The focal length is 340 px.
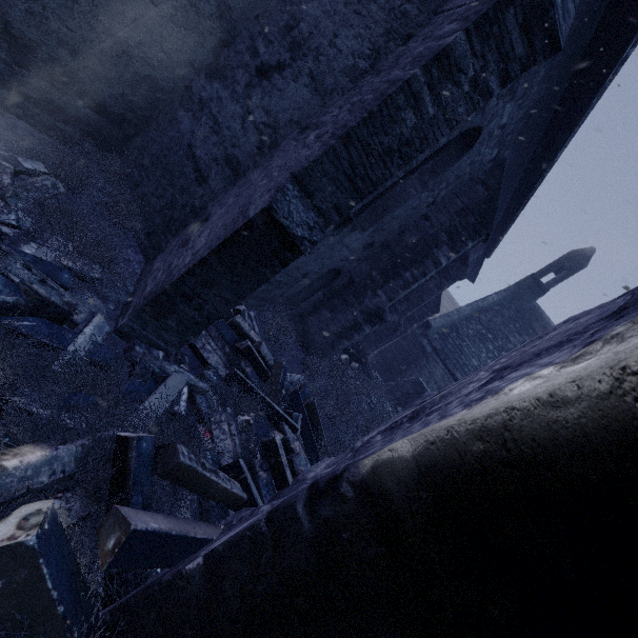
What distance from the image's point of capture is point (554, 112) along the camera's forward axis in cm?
667

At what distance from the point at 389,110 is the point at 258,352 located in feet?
12.0

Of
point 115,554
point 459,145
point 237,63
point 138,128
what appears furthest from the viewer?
point 459,145

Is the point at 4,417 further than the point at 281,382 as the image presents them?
No

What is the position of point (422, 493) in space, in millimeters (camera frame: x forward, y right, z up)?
(1257, 384, -645)

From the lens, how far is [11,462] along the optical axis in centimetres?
178

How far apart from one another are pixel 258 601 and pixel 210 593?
0.28 metres

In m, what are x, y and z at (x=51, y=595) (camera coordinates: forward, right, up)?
(1.51, -1.20, -1.23)

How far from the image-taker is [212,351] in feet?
15.2

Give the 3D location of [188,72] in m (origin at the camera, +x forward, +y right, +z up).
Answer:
(4.79, -1.87, 3.54)

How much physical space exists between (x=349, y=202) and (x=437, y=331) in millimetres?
13399

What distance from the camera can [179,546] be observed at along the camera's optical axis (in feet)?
7.34

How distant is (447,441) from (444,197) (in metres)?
7.52

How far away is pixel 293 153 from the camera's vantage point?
3678 millimetres

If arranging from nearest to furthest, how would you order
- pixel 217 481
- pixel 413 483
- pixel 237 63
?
pixel 413 483 < pixel 217 481 < pixel 237 63

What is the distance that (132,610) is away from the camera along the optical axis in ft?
5.90

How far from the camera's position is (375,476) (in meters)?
1.38

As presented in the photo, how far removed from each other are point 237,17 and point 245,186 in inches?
104

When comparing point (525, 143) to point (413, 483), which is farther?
point (525, 143)

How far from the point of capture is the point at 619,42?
184 inches

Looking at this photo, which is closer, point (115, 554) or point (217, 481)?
point (115, 554)

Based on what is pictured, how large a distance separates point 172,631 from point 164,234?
4.39 m

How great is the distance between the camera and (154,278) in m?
3.81
